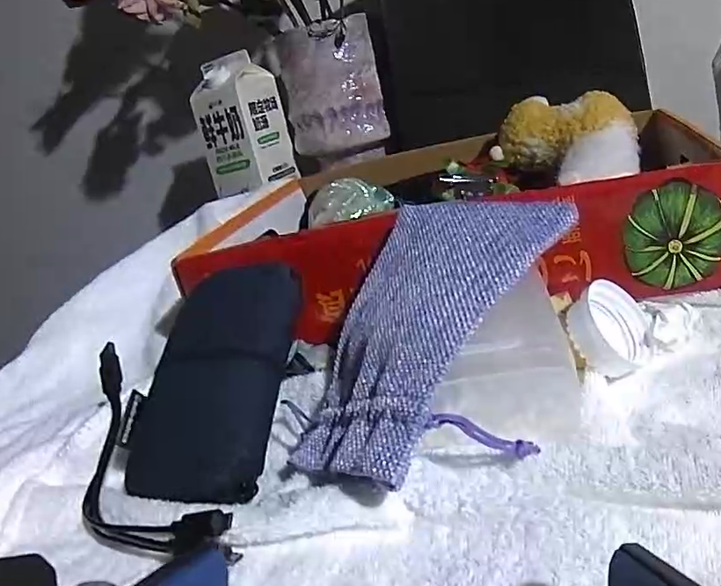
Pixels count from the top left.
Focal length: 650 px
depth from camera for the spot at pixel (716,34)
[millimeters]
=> 585 mm
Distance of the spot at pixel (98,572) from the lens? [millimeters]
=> 237 mm
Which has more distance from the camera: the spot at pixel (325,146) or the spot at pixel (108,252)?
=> The spot at pixel (108,252)
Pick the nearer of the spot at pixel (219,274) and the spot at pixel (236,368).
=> The spot at pixel (236,368)
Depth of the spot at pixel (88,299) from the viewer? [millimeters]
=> 509 mm
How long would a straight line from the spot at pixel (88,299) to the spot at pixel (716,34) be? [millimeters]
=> 661 mm
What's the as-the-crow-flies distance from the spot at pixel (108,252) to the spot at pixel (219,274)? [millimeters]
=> 850 mm
